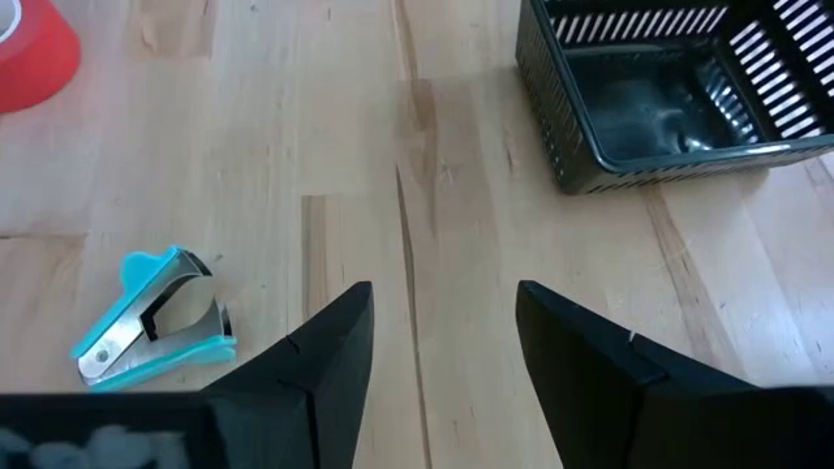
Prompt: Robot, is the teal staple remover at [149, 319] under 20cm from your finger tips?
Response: yes

